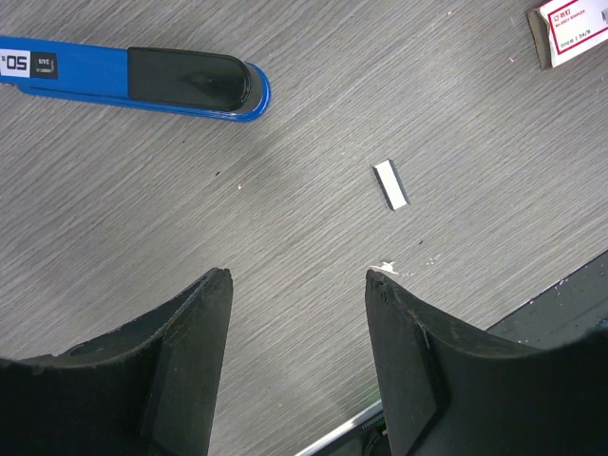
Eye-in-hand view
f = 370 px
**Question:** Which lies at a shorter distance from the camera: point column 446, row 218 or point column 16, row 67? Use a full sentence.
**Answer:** Looking at point column 446, row 218 and point column 16, row 67, what sits nearer the lens is point column 16, row 67.

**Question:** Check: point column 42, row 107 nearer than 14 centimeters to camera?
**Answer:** No.

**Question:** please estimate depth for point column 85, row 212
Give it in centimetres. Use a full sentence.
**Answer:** Point column 85, row 212 lies at roughly 25.5 centimeters from the camera.

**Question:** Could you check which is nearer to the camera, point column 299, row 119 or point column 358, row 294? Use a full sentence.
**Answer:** Between point column 299, row 119 and point column 358, row 294, the one that comes first in depth is point column 299, row 119.

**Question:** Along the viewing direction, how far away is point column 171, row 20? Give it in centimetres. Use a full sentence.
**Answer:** In camera coordinates, point column 171, row 20 has a depth of 22.7 centimeters.

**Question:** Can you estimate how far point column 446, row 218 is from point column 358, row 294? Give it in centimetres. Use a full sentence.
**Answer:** Taking depth into account, point column 358, row 294 and point column 446, row 218 are 8.7 centimeters apart.

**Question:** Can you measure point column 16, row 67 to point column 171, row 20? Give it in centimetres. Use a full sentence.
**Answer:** The distance from point column 16, row 67 to point column 171, row 20 is 8.8 centimeters.

